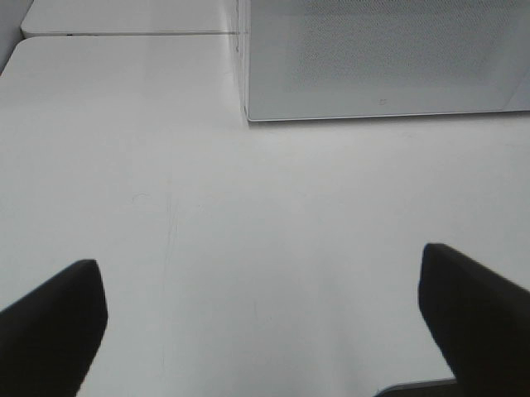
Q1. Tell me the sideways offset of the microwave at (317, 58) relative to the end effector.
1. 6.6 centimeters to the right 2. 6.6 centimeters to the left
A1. 1.

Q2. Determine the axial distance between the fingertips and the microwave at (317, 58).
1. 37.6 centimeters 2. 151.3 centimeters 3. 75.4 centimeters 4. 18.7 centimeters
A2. 1.

